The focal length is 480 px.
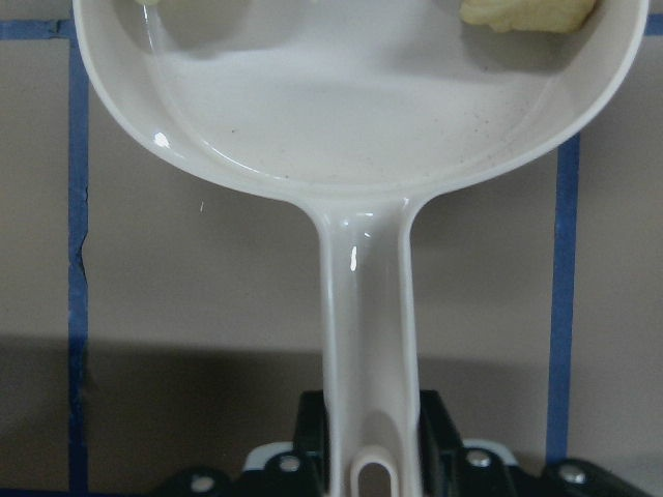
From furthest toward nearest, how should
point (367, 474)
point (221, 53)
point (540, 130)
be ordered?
point (221, 53), point (540, 130), point (367, 474)

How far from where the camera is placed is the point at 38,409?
0.24 metres

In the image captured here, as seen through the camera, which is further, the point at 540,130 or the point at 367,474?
the point at 540,130

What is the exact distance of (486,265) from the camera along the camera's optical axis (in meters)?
0.23

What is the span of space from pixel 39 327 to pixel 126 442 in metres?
0.07

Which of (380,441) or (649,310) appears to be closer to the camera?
(380,441)

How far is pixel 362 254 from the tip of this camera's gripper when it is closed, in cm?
5.6

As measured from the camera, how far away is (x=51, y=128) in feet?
0.79

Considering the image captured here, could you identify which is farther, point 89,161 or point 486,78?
point 89,161

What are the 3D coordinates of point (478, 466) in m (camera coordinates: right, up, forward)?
(0.033, -0.050, 0.110)

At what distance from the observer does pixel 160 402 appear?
0.24 metres

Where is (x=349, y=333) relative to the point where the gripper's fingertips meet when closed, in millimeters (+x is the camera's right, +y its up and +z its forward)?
(-6, 29, 1)

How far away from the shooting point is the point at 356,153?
0.22 m

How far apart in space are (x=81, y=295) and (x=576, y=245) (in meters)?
0.24

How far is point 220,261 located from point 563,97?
0.563ft

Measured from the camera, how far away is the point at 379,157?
8.57 inches

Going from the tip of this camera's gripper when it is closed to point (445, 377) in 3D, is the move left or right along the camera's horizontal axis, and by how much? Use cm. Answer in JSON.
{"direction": "right", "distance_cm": 4.3}

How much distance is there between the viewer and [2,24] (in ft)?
0.79

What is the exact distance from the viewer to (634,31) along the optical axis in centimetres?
17.8

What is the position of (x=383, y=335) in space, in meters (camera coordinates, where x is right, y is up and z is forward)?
(0.017, -0.029, 0.160)

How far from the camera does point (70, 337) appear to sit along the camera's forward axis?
243 mm

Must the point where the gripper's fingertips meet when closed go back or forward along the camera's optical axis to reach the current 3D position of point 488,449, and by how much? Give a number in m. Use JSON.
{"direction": "back", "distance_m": 0.043}

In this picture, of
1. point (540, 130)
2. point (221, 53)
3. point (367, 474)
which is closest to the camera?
point (367, 474)

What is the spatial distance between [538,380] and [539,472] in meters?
0.04

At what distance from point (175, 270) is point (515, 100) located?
17.9cm

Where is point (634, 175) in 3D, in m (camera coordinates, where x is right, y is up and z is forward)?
(0.142, 0.034, 0.226)

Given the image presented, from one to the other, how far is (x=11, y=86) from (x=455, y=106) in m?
0.22
